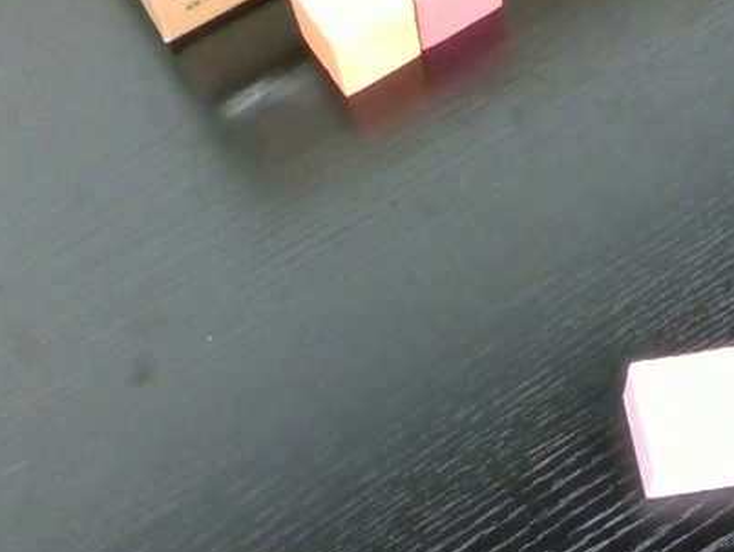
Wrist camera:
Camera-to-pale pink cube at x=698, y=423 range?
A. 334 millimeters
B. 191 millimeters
A. 334 millimeters
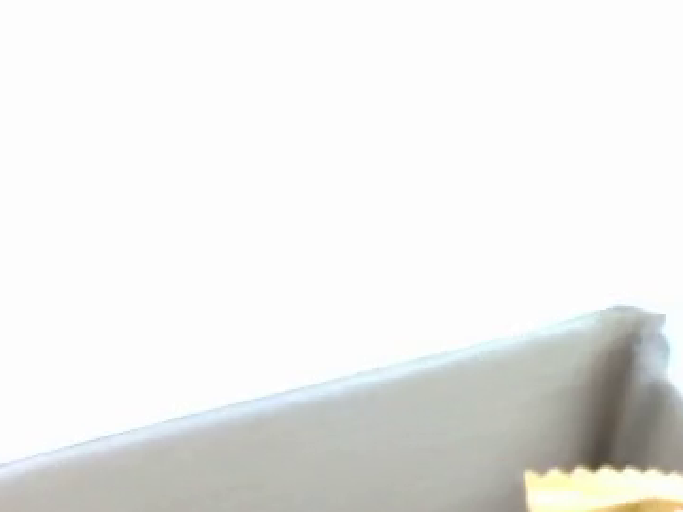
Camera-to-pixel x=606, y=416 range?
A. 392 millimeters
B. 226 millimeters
A. 392 millimeters
